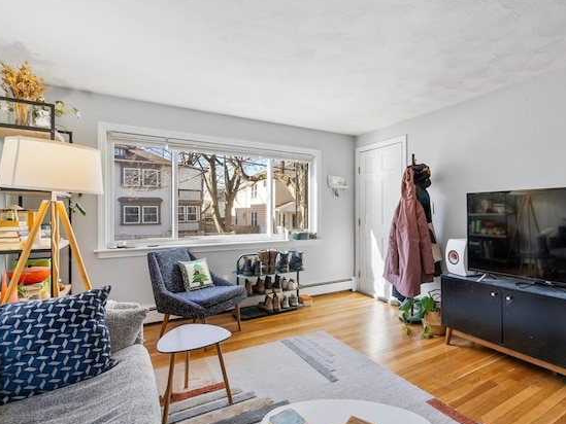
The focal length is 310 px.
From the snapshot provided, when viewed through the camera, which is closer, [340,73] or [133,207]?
[340,73]

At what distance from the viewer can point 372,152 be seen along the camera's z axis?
416 centimetres

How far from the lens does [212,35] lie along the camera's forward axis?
6.62 feet

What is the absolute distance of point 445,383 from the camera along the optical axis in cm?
202

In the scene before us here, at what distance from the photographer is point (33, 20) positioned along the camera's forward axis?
1933mm

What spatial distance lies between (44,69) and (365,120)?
3151 mm

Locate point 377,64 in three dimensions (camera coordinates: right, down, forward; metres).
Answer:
(0.73, -1.13, 2.32)

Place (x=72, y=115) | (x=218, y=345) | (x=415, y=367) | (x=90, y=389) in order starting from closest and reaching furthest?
(x=90, y=389) → (x=218, y=345) → (x=415, y=367) → (x=72, y=115)

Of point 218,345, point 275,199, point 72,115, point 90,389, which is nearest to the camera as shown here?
point 90,389

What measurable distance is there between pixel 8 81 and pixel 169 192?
159 cm

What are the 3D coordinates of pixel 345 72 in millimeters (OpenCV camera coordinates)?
(515, -1132, 2471)

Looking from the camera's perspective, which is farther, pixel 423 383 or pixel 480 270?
pixel 480 270

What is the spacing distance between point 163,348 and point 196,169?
2310mm

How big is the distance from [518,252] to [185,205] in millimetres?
3223

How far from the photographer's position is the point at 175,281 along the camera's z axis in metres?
3.02

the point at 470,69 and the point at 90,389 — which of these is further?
the point at 470,69

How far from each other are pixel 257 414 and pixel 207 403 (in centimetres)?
32

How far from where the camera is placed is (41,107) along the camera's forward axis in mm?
2203

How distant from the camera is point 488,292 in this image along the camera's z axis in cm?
234

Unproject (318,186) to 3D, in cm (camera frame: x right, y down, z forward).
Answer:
(49, -35, 422)

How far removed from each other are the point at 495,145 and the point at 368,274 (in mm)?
2262

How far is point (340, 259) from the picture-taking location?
4.41 meters

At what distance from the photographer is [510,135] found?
263cm
